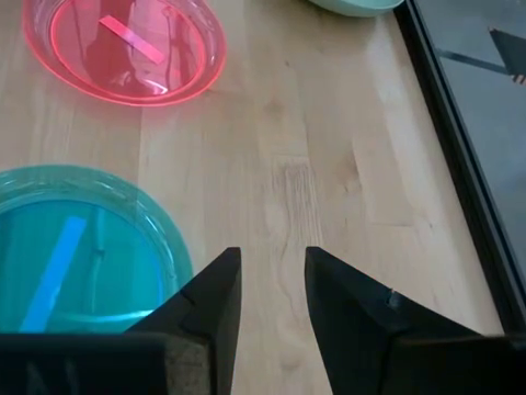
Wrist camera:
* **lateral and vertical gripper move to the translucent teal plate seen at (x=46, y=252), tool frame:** 124 millimetres to the left, 47 millimetres down
